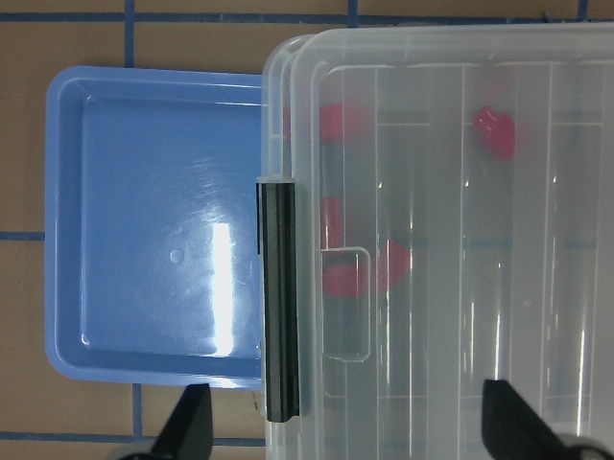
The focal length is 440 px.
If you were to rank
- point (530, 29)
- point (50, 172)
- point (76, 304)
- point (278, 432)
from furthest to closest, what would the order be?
point (76, 304) → point (50, 172) → point (278, 432) → point (530, 29)

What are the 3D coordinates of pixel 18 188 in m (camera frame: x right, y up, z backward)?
(-0.319, 0.048, -0.486)

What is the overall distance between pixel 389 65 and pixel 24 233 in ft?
1.40

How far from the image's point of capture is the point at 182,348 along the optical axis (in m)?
0.50

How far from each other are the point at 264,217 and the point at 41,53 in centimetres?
35.6

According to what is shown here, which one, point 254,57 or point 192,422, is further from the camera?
point 254,57

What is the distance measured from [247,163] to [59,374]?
12.66 inches

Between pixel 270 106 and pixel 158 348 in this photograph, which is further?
pixel 158 348

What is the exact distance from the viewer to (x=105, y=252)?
0.49 m

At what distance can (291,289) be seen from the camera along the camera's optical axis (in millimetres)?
312

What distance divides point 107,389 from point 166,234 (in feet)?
0.63

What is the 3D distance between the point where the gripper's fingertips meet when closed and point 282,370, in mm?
163

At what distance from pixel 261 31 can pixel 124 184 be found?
22.0cm

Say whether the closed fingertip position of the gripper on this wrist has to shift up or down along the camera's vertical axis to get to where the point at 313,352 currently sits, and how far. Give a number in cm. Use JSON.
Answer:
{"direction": "down", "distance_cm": 2.9}

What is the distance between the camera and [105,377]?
477 millimetres

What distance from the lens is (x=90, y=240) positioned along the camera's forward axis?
488 mm

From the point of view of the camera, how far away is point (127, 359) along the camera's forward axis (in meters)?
0.49

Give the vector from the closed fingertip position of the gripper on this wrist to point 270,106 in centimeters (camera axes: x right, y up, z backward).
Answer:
(-4.0, 14.3, -14.5)

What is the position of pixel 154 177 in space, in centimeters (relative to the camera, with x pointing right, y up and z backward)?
(-16.7, 5.9, -48.1)

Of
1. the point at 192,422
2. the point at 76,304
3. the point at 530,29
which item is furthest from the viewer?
the point at 76,304

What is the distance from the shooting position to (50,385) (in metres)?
0.51

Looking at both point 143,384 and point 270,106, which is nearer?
point 270,106

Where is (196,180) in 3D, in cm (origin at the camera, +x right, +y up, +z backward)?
(-12.3, 5.5, -48.1)

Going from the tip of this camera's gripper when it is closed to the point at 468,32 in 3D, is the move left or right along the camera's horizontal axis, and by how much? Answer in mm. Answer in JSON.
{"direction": "right", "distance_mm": 92}

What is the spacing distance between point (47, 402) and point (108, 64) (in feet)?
1.26

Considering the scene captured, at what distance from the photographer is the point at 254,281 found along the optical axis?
489 mm

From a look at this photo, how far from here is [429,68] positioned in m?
0.33
